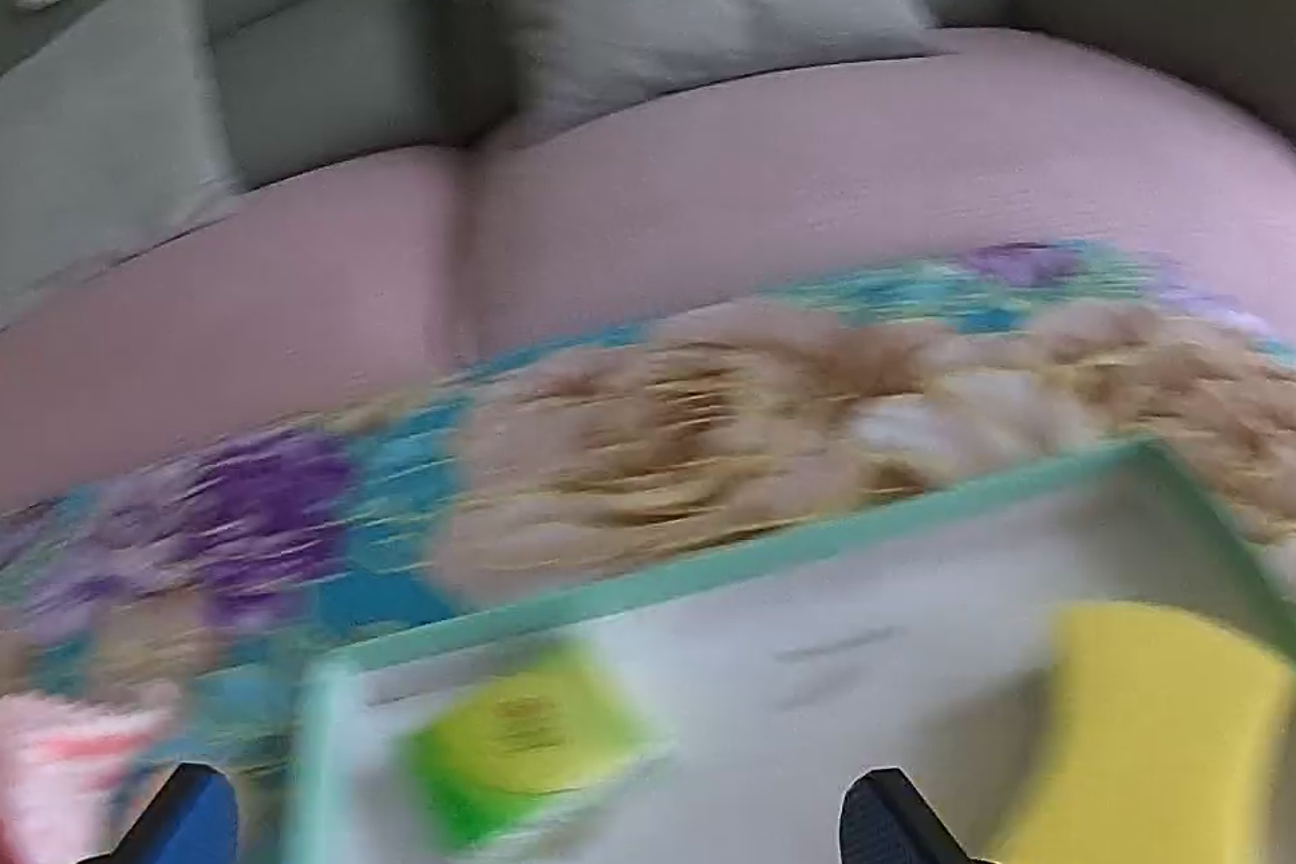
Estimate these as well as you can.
Which direction, left or right, must x grow across the image so that the yellow sponge gets a larger x than the green packet @ (532, 757)?
Answer:
right
If the green packet @ (532, 757) stays put and the yellow sponge is nudged so they separate, which way is the yellow sponge nudged, left or right, as the camera sees it?
Answer:
right
